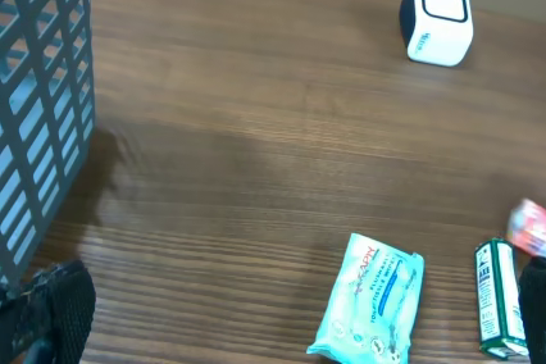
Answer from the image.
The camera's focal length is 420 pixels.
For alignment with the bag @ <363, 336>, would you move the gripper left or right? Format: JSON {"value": "right"}
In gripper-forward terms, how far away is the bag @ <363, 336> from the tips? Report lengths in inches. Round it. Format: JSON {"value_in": 5}
